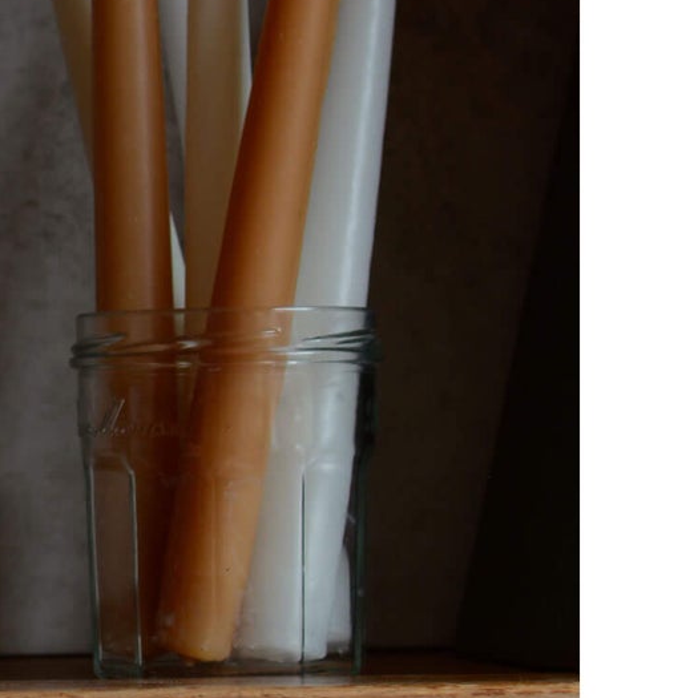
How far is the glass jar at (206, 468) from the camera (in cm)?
124.2
